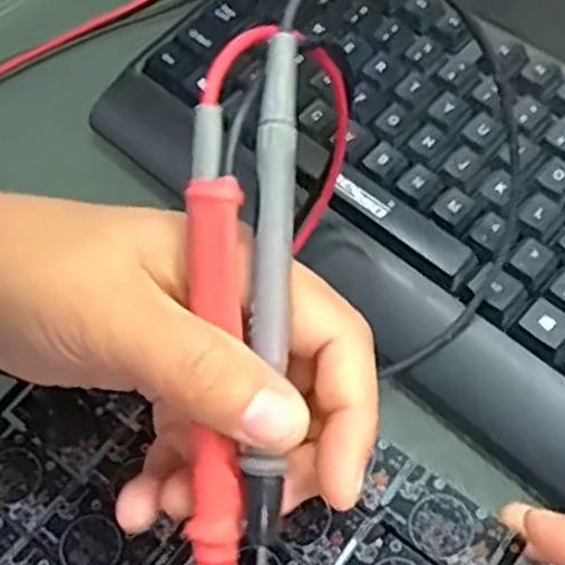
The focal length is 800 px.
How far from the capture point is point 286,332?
20.6 centimetres

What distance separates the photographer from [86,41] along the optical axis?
431mm

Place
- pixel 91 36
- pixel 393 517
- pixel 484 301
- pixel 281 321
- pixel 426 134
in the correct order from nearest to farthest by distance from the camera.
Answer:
pixel 281 321 < pixel 393 517 < pixel 484 301 < pixel 426 134 < pixel 91 36

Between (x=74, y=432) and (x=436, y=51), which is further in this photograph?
(x=436, y=51)

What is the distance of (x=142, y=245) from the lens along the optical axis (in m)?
0.207

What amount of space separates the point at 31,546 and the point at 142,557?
0.036 metres

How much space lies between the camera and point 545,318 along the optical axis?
309 mm

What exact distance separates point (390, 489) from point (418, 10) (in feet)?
0.771

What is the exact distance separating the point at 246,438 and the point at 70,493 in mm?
96

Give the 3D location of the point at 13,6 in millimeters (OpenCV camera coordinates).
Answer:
(-148, -152, 446)

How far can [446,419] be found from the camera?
0.319 m

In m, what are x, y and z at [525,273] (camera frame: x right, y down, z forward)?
(0.096, -0.003, 0.318)

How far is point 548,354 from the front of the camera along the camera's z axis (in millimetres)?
305

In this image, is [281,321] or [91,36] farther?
[91,36]

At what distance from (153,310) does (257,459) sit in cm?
4.5

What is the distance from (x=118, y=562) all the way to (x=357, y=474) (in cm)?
9.5

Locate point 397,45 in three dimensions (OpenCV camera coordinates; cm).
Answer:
(5.3, -11.0, 37.7)

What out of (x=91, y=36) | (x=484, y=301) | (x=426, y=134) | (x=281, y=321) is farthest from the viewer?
(x=91, y=36)

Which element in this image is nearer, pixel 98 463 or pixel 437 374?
pixel 98 463

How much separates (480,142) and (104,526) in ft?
0.724

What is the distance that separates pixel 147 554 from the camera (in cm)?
24.9

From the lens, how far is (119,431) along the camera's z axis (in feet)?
0.874

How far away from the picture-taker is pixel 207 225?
20.1 centimetres
